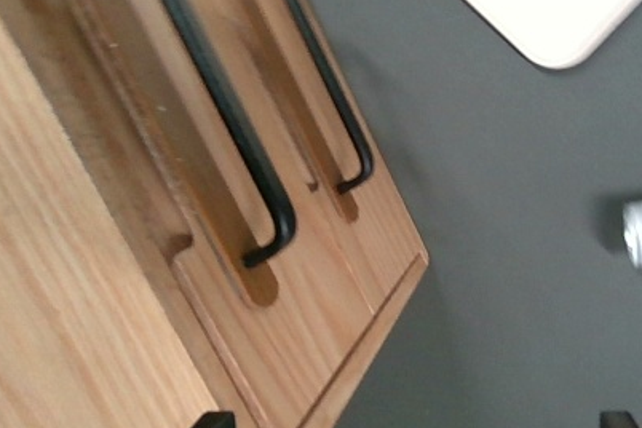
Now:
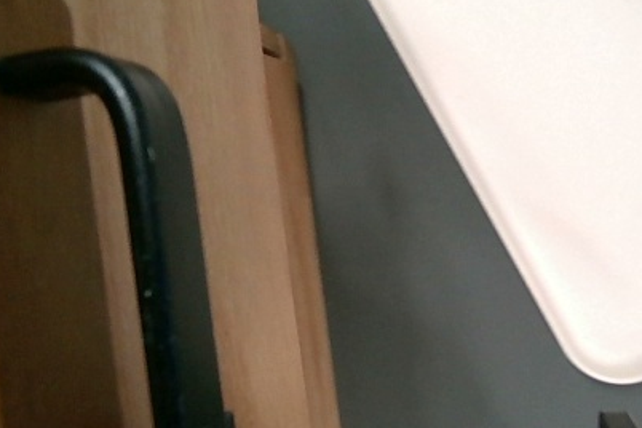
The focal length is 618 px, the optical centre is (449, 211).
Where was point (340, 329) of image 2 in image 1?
[369, 106]
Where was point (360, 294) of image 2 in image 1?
[374, 76]
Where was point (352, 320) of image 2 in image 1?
[374, 97]
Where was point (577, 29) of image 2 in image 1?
out of view
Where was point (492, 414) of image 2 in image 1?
[492, 126]
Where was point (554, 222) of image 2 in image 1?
out of view
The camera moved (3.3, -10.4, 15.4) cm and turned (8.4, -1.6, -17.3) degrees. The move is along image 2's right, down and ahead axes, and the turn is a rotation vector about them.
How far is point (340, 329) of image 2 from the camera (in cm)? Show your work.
Match in image 1: (369, 106)
Lens distortion: small
With the camera's turn undone = (369, 106) rotated by (-8.4, 1.6, 17.3) degrees = (408, 180)
Parallax in y = 180 - 329 = -149 px
Pixels from centre = 180 - 211 = -31 px
Depth = (focal length * move down - pixels from centre * move ahead) / parallax = (618 * (-10.4) - (-31) * 15.4) / (-149) = (-6427.2 - (-477.4)) / (-149) = -5949.8 / (-149) = 39.9 cm
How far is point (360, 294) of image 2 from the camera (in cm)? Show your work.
Match in image 1: (374, 76)
Lens distortion: small
With the camera's turn undone = (374, 76) rotated by (-8.4, 1.6, 17.3) degrees = (422, 154)
Parallax in y = 154 - 294 = -140 px
Pixels from centre = 154 - 211 = -57 px
Depth = (focal length * move down - pixels from centre * move ahead) / parallax = (618 * (-10.4) - (-57) * 15.4) / (-140) = (-6427.2 - (-877.8)) / (-140) = -5549.4 / (-140) = 39.6 cm
